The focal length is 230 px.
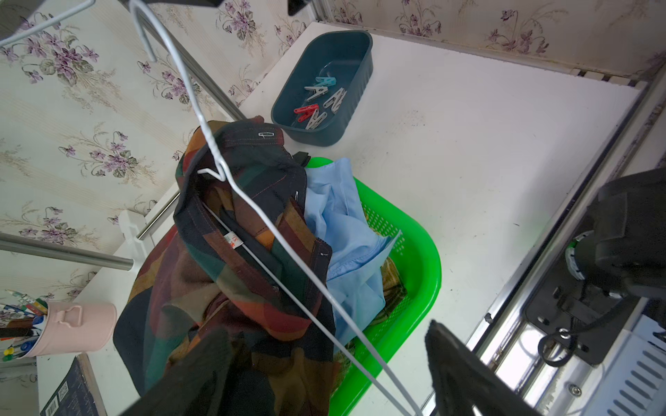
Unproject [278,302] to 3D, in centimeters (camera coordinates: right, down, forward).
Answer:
(-4.7, 8.4, 21.6)

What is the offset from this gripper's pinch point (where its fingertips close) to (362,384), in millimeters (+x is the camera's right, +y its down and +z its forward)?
(33, 115, 134)

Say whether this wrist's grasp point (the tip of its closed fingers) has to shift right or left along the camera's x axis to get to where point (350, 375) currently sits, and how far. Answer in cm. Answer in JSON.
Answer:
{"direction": "right", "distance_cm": 2.1}

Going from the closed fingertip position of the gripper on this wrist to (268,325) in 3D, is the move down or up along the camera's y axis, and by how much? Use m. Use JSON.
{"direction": "down", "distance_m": 0.049}

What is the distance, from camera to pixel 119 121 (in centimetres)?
51.8

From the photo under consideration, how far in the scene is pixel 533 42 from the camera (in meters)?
0.434

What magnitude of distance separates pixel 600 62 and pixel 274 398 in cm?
65.8

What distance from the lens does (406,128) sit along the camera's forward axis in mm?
435

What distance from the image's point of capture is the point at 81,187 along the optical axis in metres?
0.522

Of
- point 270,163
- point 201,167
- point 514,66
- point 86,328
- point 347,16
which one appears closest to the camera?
point 201,167

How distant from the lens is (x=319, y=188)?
1.012 feet

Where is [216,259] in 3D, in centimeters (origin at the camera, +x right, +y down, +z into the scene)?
(-10.1, 4.6, 21.1)

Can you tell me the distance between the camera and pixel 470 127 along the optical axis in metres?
0.391

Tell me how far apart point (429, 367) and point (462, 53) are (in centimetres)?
53.5

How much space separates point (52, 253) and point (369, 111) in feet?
1.930

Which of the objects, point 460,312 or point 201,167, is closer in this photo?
point 201,167

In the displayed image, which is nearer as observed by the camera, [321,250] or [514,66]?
[321,250]

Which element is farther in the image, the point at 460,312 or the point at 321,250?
the point at 460,312

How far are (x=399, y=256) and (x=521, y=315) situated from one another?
155mm

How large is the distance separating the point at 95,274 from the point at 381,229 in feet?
2.503

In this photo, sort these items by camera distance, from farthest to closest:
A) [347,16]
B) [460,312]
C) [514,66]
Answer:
[347,16] > [514,66] > [460,312]

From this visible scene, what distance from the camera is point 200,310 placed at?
0.217 meters

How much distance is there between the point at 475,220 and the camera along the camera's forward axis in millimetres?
337

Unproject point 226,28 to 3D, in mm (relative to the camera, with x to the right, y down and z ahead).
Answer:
(-255, -412, 581)

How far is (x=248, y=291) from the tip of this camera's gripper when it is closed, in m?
0.134

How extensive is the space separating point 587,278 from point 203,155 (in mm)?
425

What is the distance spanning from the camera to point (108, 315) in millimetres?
512
